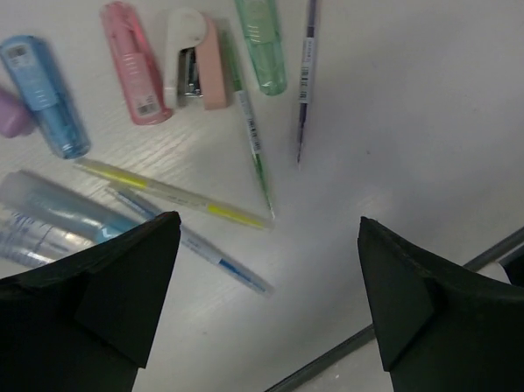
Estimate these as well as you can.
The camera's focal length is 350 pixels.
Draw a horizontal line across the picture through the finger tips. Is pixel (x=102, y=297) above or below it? Below.
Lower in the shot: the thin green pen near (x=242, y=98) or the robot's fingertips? The robot's fingertips.
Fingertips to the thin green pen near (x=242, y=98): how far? 13.6 centimeters.
